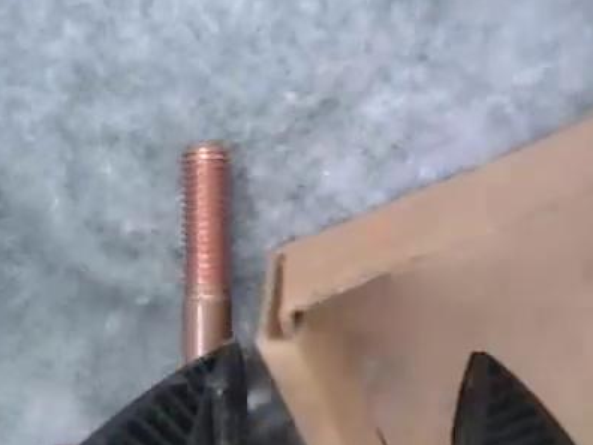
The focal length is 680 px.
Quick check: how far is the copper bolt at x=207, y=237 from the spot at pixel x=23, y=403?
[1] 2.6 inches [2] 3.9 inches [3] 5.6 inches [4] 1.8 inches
1
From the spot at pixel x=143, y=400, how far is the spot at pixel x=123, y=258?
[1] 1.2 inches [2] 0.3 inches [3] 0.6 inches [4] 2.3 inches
4
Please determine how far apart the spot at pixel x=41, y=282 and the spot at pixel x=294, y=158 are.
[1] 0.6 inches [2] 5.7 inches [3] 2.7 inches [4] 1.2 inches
3
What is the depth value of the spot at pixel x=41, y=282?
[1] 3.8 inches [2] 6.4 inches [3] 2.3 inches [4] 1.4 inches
2
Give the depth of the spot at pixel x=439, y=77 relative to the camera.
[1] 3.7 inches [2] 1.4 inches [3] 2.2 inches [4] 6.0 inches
4
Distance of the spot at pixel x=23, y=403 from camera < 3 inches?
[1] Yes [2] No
2
